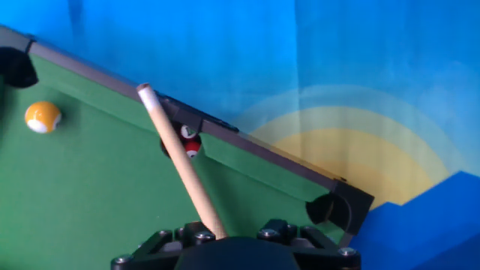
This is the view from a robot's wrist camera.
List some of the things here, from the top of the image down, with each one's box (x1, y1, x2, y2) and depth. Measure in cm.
yellow striped billiard ball: [25, 101, 62, 134]; 26.5 cm
red billiard ball: [180, 124, 198, 141]; 31.9 cm
red billiard ball: [184, 141, 201, 158]; 32.1 cm

